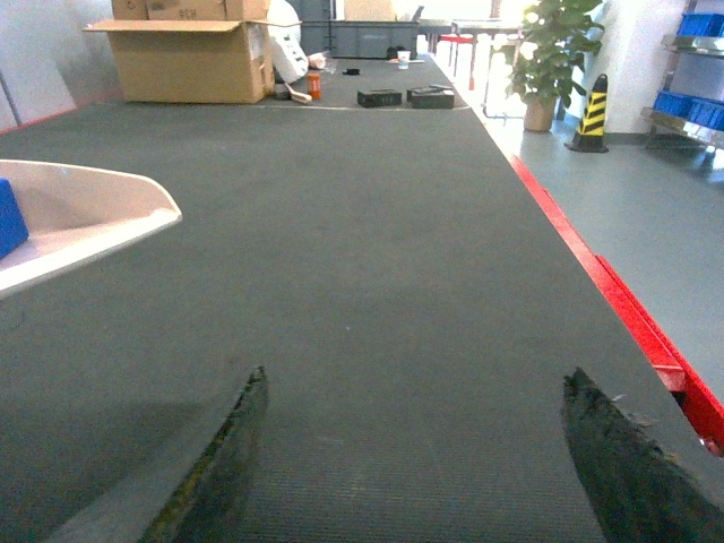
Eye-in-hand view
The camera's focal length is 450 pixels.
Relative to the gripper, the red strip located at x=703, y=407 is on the right.
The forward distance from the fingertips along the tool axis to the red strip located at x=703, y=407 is 0.202 m.
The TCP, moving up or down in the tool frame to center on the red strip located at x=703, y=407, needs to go 0.217 m down.
